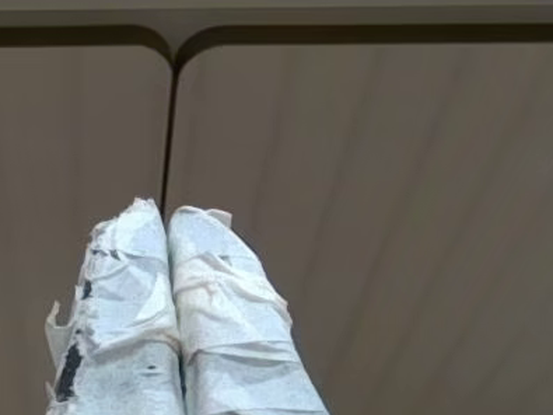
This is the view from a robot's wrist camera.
Operator: Let me know how far beyond the spot at (x=191, y=97) the spot at (x=368, y=175) sits along the viewing direction.
Robot: 7.4 cm
Operator: How far do you reckon the spot at (x=273, y=0) is from the spot at (x=136, y=37)?
Robot: 6.8 cm
Operator: Which of the spot at (x=170, y=171) and the spot at (x=136, y=37) is the camera farther from?
Robot: the spot at (x=170, y=171)
Operator: Am I right that the spot at (x=275, y=253) is closer to the camera than the spot at (x=368, y=84), or not? Answer yes or no.
Robot: no
Operator: From the camera, how far is the spot at (x=273, y=0)?
Robot: 45.5 cm
